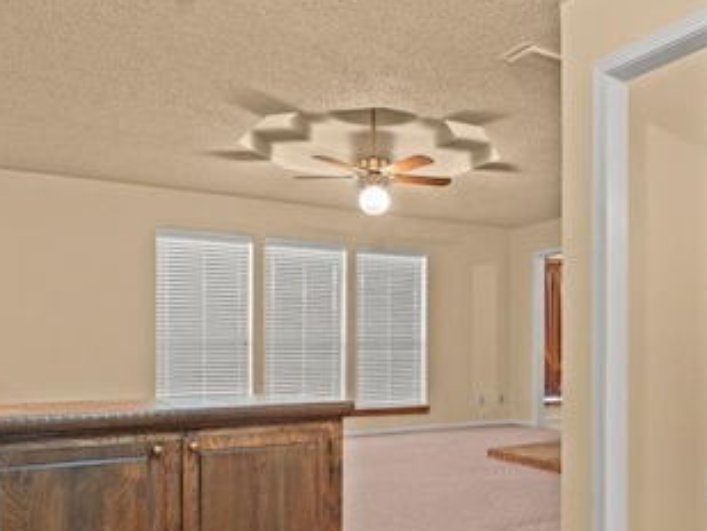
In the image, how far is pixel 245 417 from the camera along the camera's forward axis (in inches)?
107

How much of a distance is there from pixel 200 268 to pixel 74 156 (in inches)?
67.3

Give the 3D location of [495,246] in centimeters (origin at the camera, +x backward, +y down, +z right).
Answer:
(-944, -25, 183)

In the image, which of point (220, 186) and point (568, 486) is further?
point (220, 186)

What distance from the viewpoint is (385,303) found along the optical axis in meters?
8.82

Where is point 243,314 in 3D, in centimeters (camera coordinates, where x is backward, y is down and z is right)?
(-817, 54, -111)

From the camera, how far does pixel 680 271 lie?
341 centimetres

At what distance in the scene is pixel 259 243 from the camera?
8.26 m

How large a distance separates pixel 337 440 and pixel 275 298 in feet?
17.9

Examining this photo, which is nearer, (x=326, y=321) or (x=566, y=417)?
(x=566, y=417)

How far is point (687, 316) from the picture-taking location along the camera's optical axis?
3.41 m

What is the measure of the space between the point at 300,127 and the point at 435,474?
2.83 metres

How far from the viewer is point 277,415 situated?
2.77m

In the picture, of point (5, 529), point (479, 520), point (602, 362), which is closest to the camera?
point (5, 529)

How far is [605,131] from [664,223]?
611 mm

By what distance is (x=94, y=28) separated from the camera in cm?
409

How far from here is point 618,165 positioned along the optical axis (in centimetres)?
307

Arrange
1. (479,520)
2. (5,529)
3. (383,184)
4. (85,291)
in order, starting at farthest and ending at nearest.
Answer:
(85,291) → (383,184) → (479,520) → (5,529)

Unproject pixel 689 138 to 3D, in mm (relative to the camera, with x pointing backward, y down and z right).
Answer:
(-3467, -622, 1628)

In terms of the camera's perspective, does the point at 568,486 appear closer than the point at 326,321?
Yes

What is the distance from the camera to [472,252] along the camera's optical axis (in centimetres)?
930

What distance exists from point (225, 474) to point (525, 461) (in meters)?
3.51

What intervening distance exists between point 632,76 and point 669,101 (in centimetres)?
46
